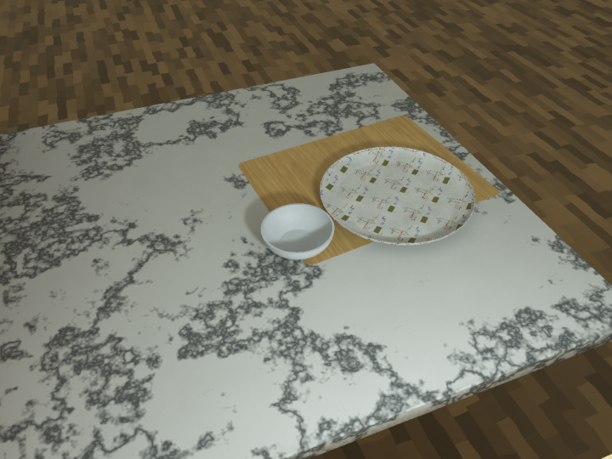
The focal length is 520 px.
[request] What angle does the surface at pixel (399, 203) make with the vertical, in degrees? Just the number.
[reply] 90
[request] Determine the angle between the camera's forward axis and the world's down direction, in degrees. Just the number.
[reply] 47
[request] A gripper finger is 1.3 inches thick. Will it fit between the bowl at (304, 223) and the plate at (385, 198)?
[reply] No
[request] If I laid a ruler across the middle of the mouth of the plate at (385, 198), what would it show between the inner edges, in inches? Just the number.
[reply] 10.2
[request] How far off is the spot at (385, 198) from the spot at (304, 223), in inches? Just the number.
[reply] 6.1
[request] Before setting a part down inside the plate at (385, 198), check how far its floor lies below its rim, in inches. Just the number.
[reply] 0.6
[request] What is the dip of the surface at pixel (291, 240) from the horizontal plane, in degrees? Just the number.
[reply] 0
